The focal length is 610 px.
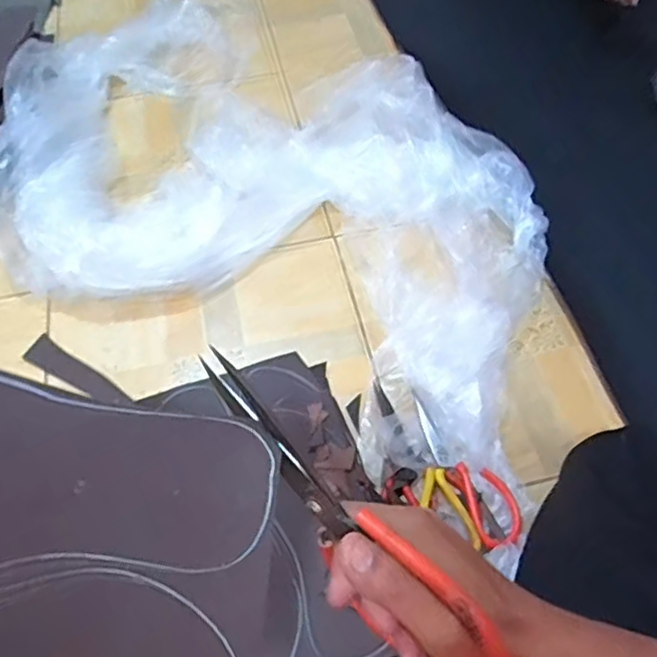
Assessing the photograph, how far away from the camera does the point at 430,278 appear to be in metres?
0.800

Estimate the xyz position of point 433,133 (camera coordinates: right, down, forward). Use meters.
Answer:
(0.157, -0.291, 0.903)

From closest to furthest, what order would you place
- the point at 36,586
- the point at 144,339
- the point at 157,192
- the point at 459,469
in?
the point at 36,586 < the point at 459,469 < the point at 144,339 < the point at 157,192

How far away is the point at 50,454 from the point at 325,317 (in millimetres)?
551

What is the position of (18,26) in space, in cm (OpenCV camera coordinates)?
(-48.5, -47.2, 94.3)

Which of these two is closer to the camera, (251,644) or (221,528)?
(221,528)

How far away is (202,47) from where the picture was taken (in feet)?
3.523

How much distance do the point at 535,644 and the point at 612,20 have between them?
1127mm

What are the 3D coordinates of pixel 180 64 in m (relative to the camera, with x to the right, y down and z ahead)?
(-0.262, -0.469, 1.072)

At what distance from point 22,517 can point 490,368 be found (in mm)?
549

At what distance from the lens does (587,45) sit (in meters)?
1.150

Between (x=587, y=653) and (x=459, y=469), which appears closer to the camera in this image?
(x=587, y=653)

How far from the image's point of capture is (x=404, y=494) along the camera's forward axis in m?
0.662

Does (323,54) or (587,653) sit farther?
(323,54)

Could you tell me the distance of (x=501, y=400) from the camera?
2.298 feet

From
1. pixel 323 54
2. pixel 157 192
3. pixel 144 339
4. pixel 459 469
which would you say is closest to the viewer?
pixel 459 469

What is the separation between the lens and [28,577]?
0.861 feet

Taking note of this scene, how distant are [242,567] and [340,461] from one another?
0.142 m

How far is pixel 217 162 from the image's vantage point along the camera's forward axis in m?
0.896

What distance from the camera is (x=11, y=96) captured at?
0.853 metres

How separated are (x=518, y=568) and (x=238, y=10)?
1.124 metres

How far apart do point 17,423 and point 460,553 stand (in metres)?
0.220

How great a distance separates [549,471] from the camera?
0.676m
